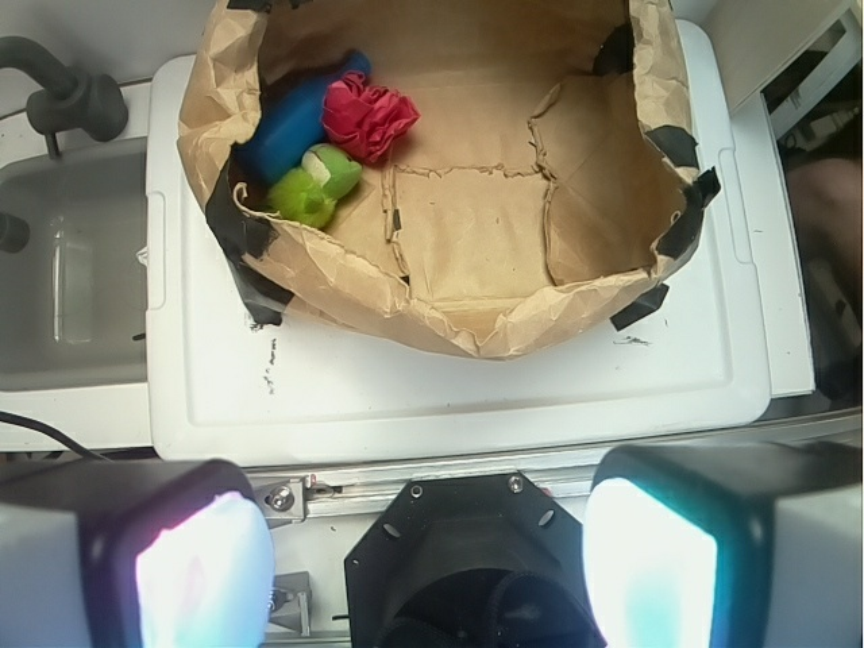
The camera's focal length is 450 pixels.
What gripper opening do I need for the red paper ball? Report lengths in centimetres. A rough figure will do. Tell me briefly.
Something like 5 centimetres.
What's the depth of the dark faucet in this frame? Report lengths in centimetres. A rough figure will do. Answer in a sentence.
That's 28 centimetres.
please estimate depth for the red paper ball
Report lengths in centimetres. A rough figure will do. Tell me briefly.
26 centimetres.
